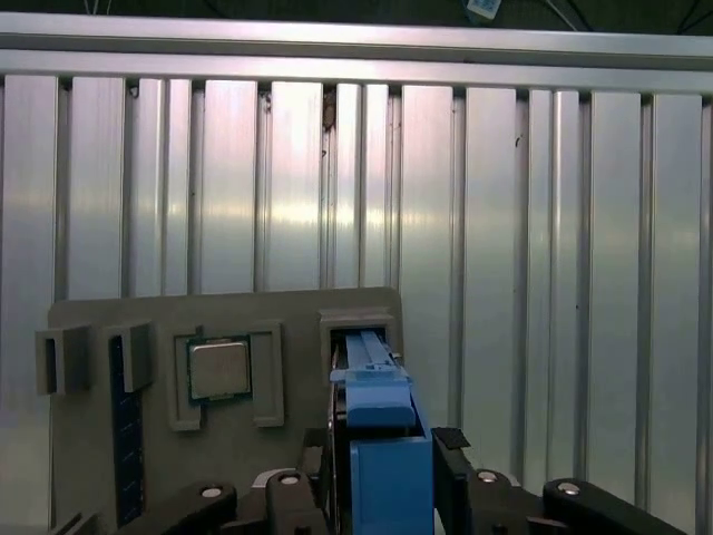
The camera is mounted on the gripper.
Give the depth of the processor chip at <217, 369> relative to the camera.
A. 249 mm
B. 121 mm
A.
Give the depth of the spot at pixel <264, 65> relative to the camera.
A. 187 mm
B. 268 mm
B.
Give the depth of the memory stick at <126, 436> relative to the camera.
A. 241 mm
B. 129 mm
A.
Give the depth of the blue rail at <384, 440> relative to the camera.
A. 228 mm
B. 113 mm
B.
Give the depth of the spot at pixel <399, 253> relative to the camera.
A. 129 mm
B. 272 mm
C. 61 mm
B.
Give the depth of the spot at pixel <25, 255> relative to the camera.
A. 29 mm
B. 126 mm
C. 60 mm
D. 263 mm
D.
